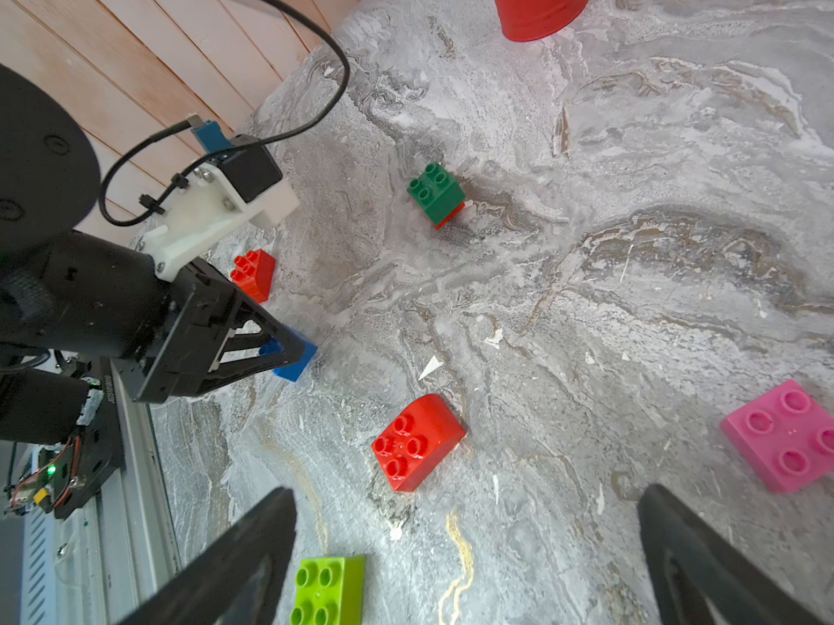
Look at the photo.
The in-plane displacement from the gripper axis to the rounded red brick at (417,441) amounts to 0.032m to the left and 0.074m down.
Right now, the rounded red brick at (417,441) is 0.122m from the gripper tips.
